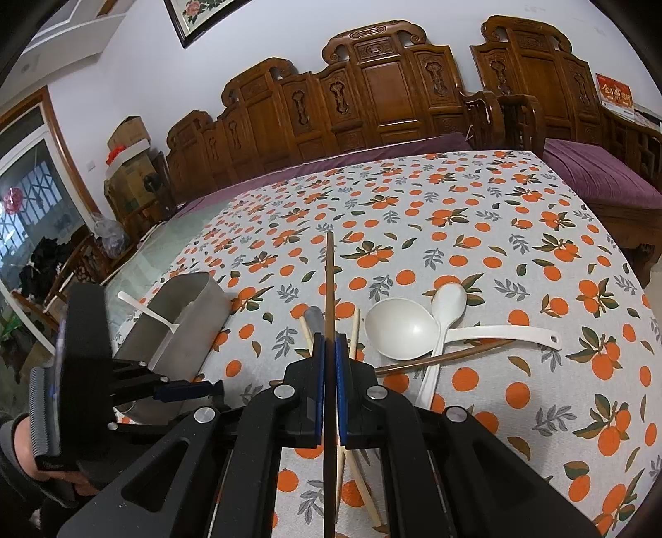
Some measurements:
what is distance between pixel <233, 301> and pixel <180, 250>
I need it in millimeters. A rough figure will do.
385 mm

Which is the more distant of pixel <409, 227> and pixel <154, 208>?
pixel <154, 208>

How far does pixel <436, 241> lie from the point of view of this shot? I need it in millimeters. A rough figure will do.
284 mm

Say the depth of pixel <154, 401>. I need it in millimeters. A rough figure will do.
190 mm

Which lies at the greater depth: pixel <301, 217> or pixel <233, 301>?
pixel <301, 217>

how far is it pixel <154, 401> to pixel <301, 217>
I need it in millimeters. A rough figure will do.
371 mm

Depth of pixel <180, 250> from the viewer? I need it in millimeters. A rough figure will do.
593 mm

